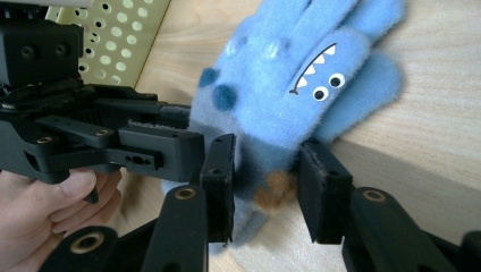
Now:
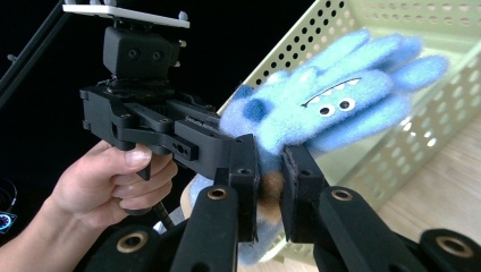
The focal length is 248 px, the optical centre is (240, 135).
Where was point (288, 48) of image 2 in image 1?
out of view
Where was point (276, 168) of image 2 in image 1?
moved
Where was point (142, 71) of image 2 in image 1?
moved
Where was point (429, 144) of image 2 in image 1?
out of view
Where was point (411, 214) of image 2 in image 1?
[166, 32]
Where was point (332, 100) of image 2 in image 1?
moved
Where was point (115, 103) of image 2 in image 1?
moved
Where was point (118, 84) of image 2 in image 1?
moved
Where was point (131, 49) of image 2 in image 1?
moved
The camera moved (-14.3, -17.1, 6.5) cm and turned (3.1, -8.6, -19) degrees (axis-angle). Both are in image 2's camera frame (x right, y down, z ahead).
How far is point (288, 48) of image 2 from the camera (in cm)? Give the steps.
In image 1: out of view, so can't triangulate
Estimated depth: about 33.1 cm
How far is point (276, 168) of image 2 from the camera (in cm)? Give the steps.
In image 1: it moved, so can't triangulate
Estimated depth: about 9.1 cm
